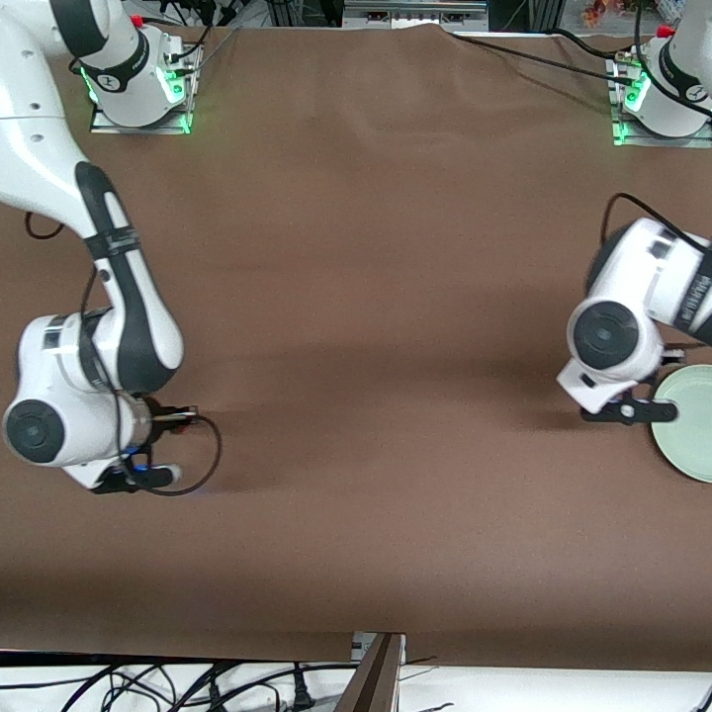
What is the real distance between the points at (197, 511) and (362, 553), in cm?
27.1
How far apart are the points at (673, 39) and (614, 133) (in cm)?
19.1
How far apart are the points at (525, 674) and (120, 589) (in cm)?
62.5
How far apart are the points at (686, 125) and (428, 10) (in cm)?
123.8
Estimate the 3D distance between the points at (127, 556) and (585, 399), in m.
0.732
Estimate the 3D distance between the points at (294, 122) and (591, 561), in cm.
96.0
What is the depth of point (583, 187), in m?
1.217
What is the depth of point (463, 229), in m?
1.183
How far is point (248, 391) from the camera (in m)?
1.091
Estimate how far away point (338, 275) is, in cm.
115.7
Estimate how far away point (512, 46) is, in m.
1.313
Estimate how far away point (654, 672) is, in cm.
95.4
